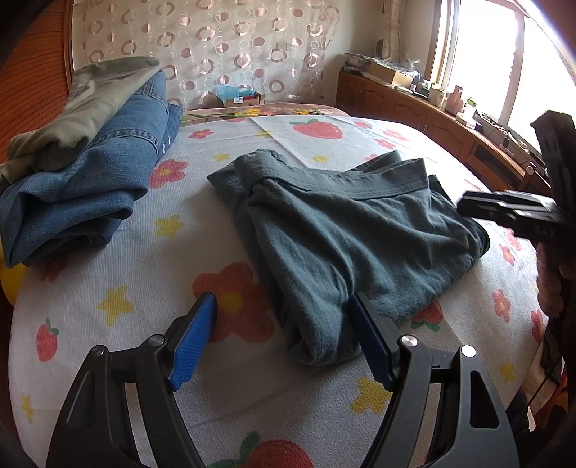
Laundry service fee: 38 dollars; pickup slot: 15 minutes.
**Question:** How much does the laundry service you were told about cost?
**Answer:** 38 dollars

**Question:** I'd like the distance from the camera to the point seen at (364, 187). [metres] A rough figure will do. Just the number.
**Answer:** 0.16

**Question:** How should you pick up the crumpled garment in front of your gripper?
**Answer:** Pinch a fold and lift gently.

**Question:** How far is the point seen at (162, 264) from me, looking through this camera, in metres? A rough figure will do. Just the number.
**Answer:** 0.14

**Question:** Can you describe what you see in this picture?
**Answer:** A crumpled piece of clothing lies on a patterned cloth in front of gripper fingers, with a pile of folded clothes to the left and wooden furniture by a window behind.

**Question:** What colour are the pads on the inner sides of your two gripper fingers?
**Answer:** The pads are blue.

